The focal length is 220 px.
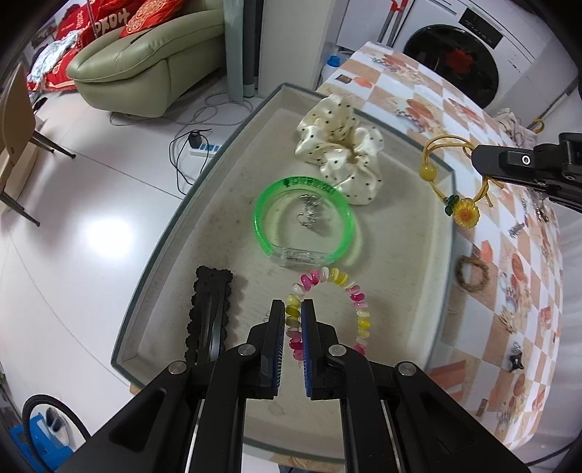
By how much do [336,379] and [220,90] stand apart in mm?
1305

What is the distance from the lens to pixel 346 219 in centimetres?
17.6

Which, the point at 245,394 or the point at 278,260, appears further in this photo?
the point at 278,260

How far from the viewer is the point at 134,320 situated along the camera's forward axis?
120 mm

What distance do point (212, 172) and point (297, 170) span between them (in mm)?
76

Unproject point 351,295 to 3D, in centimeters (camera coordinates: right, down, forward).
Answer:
(3.7, 3.0, 13.9)

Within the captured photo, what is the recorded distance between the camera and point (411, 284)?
7.07 inches

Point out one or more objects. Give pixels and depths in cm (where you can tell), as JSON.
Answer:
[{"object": "shallow beige tray", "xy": [156, 262], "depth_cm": 12.9}, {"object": "power strip", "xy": [203, 147], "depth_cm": 80.1}, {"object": "sofa", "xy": [145, 66]}, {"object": "green bangle", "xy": [303, 227]}, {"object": "cream polka-dot scrunchie", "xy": [340, 155], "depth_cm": 17.1}, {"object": "brown braided ring", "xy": [473, 278]}]

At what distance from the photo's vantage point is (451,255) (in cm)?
16.2

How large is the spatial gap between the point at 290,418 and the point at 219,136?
1003mm

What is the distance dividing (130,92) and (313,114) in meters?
0.908

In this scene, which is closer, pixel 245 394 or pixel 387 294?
pixel 245 394

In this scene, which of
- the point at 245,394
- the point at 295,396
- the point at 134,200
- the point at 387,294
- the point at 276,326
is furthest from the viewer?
the point at 134,200

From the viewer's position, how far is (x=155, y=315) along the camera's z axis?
14.4 cm

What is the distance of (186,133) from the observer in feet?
2.737

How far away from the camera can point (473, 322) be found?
0.601 ft

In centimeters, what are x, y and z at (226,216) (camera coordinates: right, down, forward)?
(-5.4, -2.6, 17.3)

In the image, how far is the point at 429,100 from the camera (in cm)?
28.5
